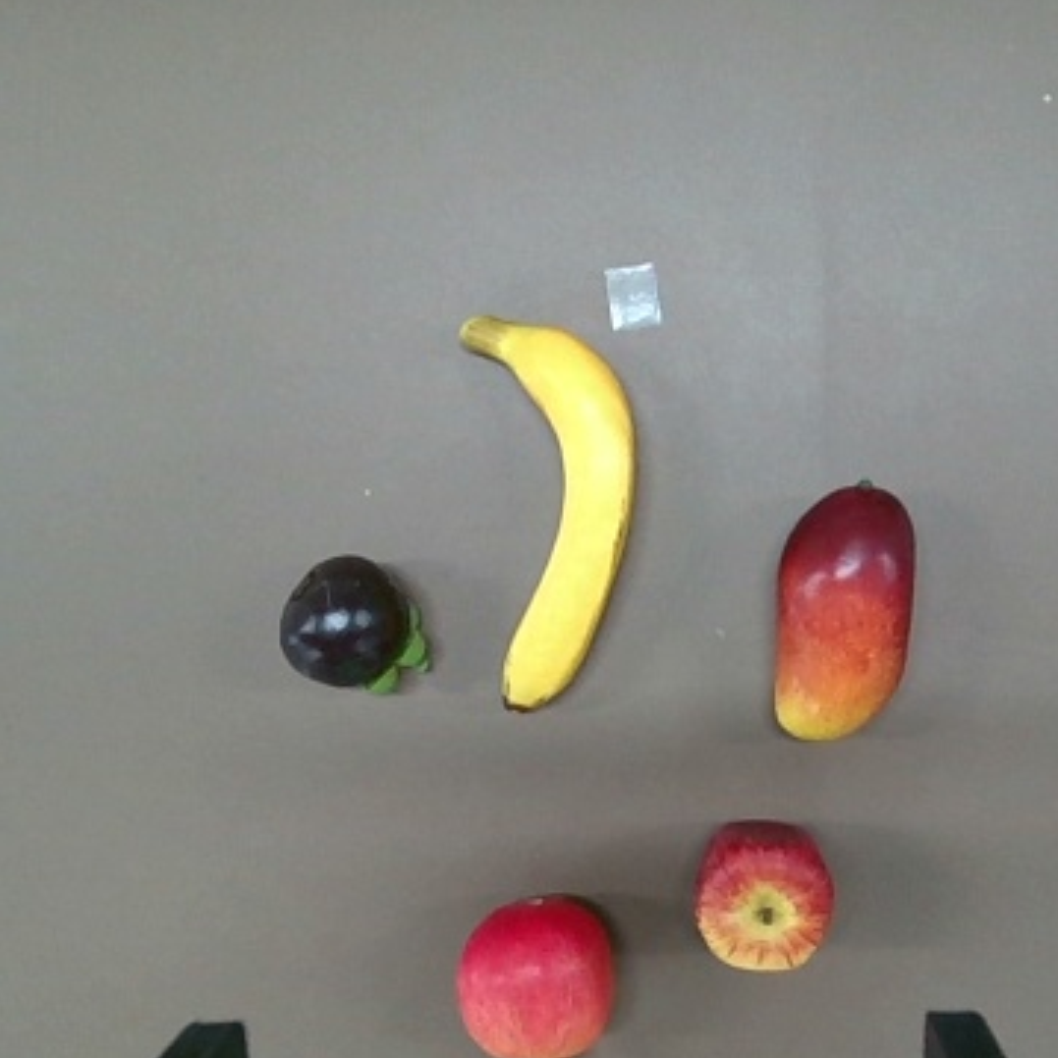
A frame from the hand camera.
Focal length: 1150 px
Question: dist the long curved yellow banana at (555, 363) to the apple at (764, 891)? I need it in inches.
Answer: 10.3 inches

Question: what is distance of the long curved yellow banana to the camera
I need it in inches.
Answer: 21.0 inches

Question: How broad is the apple at (764, 891)? I need it in inches.
Answer: 2.5 inches

